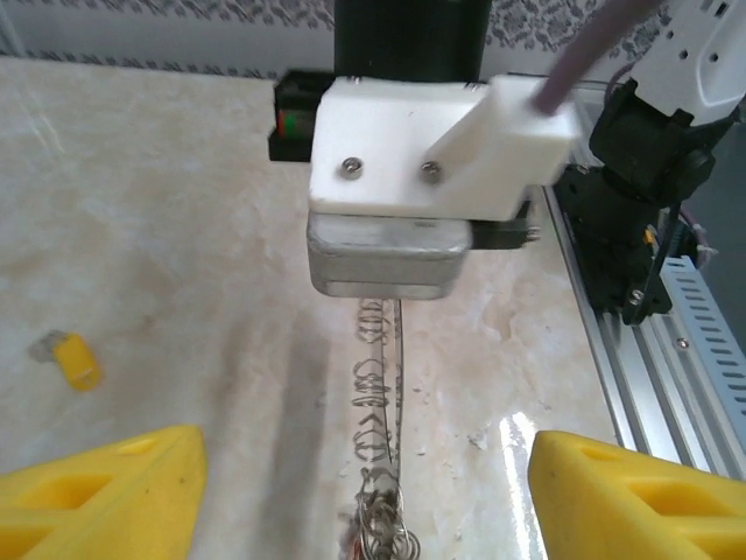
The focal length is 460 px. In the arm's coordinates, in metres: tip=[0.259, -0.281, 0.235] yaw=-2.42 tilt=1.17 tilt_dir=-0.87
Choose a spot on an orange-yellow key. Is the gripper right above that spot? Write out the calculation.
Orange-yellow key: pixel (72, 359)
Where the gripper would land: below the image
Error right in the image ≈ -0.201 m
Error up in the image ≈ 0.136 m
Image right, in the arm's axes = (cos(yaw), sin(yaw)) = (cos(-2.42), sin(-2.42)) = (-0.751, -0.661)
Image up, in the arm's axes = (-sin(yaw), cos(yaw)) = (0.661, -0.751)
Move = error right · image right + error up · image up = -0.201 · (-0.751, -0.661) + 0.136 · (0.661, -0.751) = (0.241, 0.031) m
Target = tip + move = (0.259, -0.281) + (0.241, 0.031) = (0.500, -0.250) m
Length of the move = √(0.241² + 0.031²) = 0.243 m
Lined up (within 0.02 m)? 0.243 ≥ 0.02, so no
